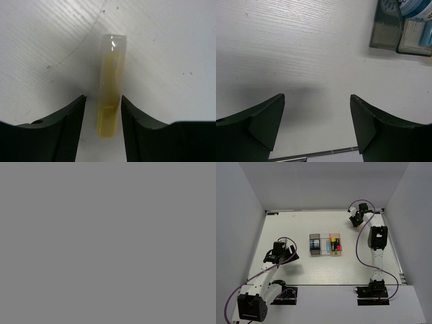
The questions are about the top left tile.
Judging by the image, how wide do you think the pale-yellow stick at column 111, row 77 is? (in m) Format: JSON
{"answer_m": 0.023}

